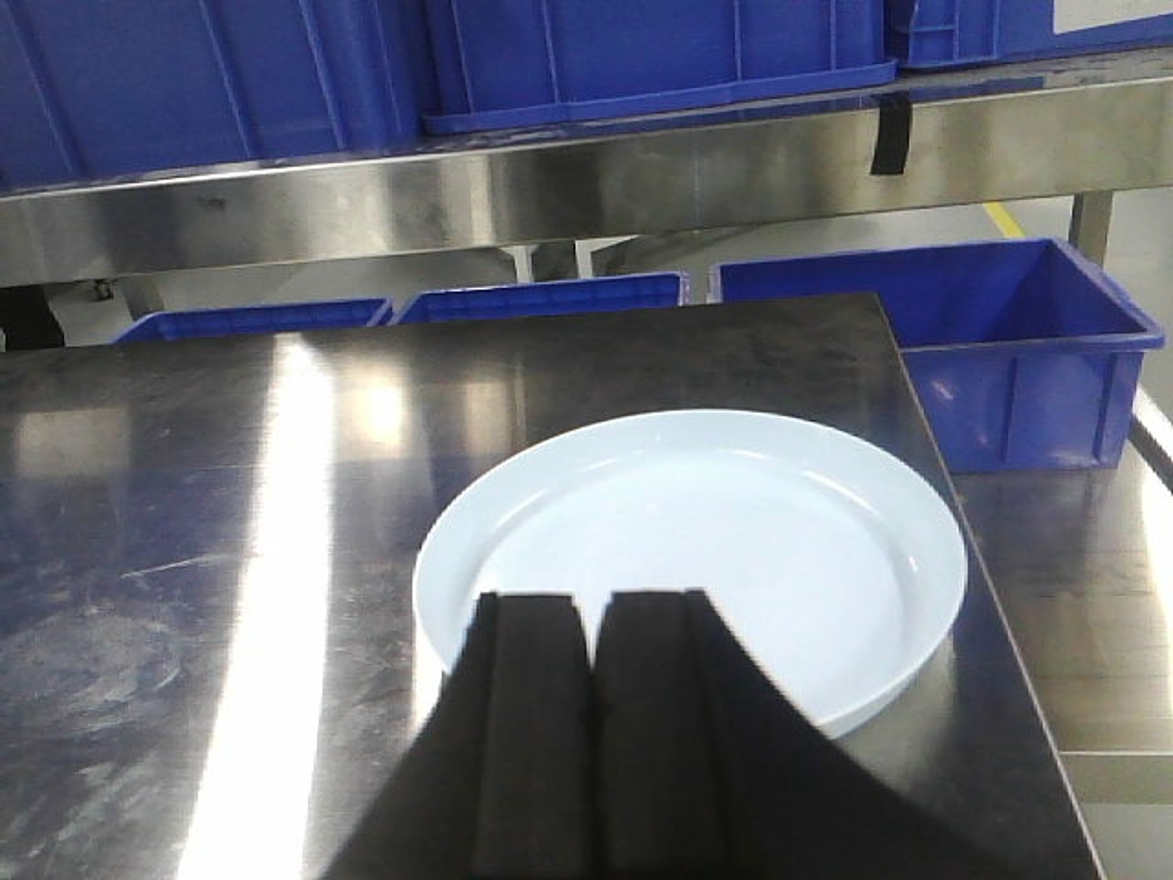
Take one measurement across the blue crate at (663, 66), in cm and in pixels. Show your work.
True size ≈ 33.7 cm
Edges: (437, 66), (893, 66)
Size in the image = 893 - 437 = 456 px
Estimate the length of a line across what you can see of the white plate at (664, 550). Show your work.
True size ≈ 18.1 cm
Edges: (444, 512), (958, 602)
Size in the image = sqrt((958 - 444)^2 + (602 - 512)^2) = 522 px
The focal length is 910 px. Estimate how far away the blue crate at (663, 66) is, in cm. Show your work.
Depth = focal length * true size / size in the image = 910 * 33.7 / 456 = 67.3 cm
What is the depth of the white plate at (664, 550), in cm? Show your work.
Depth = focal length * true size / size in the image = 910 * 18.1 / 522 = 31.6 cm
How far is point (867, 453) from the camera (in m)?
0.349
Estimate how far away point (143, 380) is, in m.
0.552
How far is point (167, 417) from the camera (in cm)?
50.4
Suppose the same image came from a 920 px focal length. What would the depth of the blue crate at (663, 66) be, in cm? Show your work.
Depth = focal length * true size / size in the image = 920 * 33.7 / 456 = 68.0 cm
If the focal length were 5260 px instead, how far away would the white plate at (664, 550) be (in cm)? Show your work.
Depth = focal length * true size / size in the image = 5260 * 18.1 / 522 = 182.4 cm
